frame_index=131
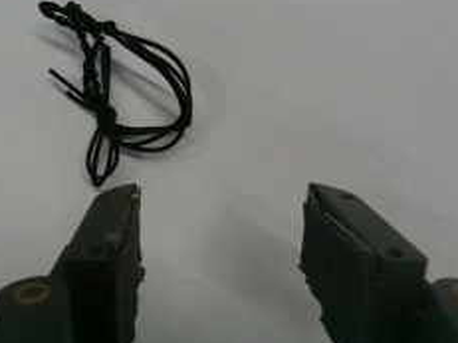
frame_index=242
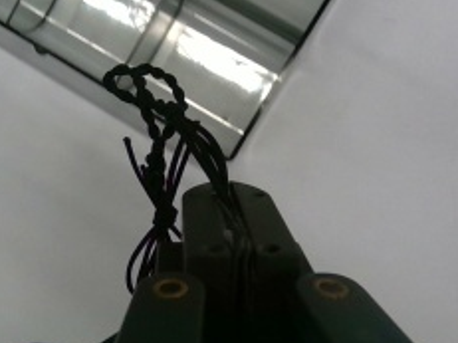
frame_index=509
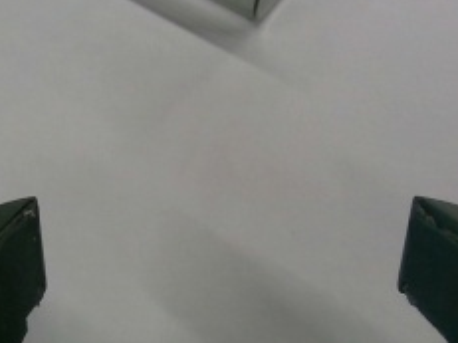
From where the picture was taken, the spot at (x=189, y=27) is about seven inches away.
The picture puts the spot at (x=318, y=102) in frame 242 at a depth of eight inches.
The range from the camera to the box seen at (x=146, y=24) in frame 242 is eight inches.
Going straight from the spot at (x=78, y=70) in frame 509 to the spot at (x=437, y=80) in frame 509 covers six inches.
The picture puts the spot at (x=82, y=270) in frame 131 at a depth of three inches.
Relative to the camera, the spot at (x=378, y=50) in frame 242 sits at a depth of eight inches.
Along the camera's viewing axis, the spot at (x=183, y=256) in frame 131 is five inches out.
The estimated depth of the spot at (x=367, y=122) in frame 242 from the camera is eight inches.
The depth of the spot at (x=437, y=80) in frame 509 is seven inches.
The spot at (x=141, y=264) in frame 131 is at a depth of five inches.
